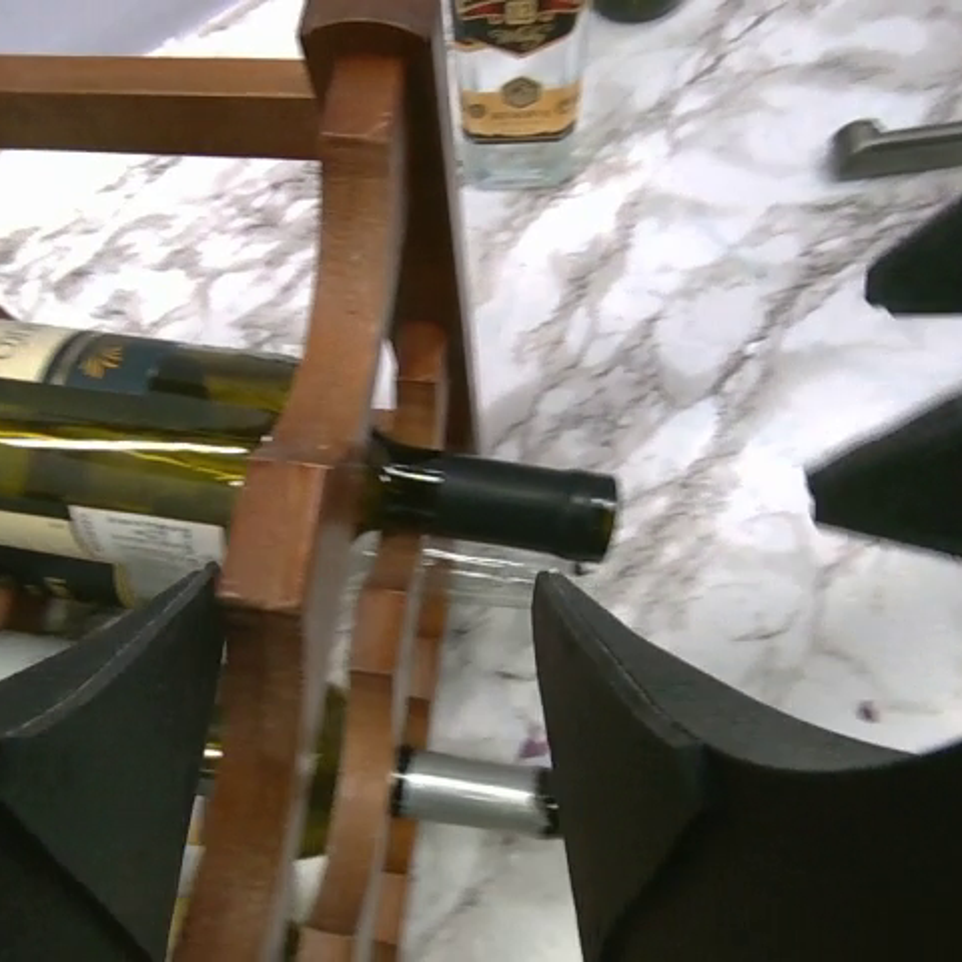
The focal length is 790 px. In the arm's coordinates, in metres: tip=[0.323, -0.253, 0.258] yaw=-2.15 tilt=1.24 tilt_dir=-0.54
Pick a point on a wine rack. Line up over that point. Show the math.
Wine rack: pixel (359, 109)
Going straight down, the gripper lands at: (455, 710)
Gap right in the image ≈ -0.002 m
Gap up in the image ≈ 0.095 m
Image right, in the arm's axes = (cos(yaw), sin(yaw)) = (cos(-2.15), sin(-2.15)) = (-0.547, -0.837)
Image up, in the arm's axes = (-sin(yaw), cos(yaw)) = (0.837, -0.547)
Move = gap right * image right + gap up * image up = -0.002 * (-0.547, -0.837) + 0.095 * (0.837, -0.547) = (0.081, -0.050) m
Target = tip + move = (0.323, -0.253) + (0.081, -0.050) = (0.404, -0.303) m
Distance to move = sqrt(0.081^2 + (-0.050)^2) = 0.095 m
Lined up already (within 0.02 m)? 0.095 >= 0.02, so no
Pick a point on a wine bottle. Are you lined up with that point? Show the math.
Wine bottle: pixel (93, 445)
Going straight down, the gripper lands at: (455, 710)
Gap right in the image ≈ -0.094 m
Gap up in the image ≈ 0.057 m
Image right, in the arm's axes = (cos(yaw), sin(yaw)) = (cos(-2.15), sin(-2.15)) = (-0.547, -0.837)
Image up, in the arm's axes = (-sin(yaw), cos(yaw)) = (0.837, -0.547)
Move = gap right * image right + gap up * image up = -0.094 * (-0.547, -0.837) + 0.057 * (0.837, -0.547) = (0.099, 0.047) m
Target = tip + move = (0.323, -0.253) + (0.099, 0.047) = (0.422, -0.206) m
Distance to move = sqrt(0.099^2 + 0.047^2) = 0.110 m
Lined up (within 0.02 m)? 0.110 >= 0.02, so no
